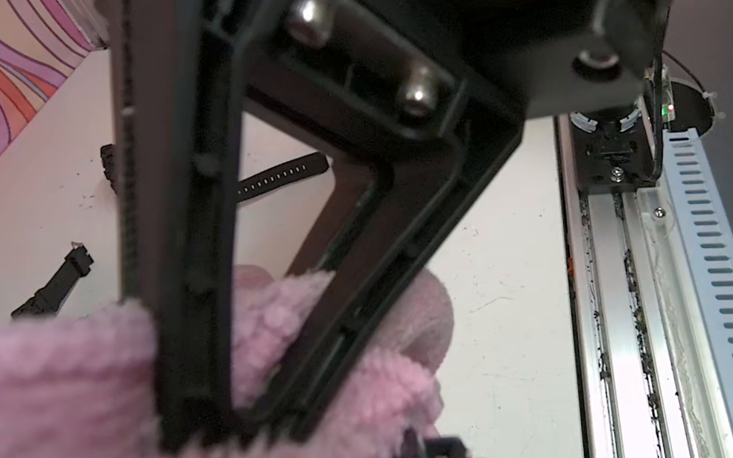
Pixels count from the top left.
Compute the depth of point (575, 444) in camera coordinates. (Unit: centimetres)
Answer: Depth: 31.0 centimetres.
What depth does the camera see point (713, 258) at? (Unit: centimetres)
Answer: About 34.9 centimetres from the camera.
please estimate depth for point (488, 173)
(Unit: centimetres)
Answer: 9.1 centimetres, roughly.
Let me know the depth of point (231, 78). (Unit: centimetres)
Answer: Estimated at 6.6 centimetres.
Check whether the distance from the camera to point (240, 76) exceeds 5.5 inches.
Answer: nope
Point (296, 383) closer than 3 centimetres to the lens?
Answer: nope
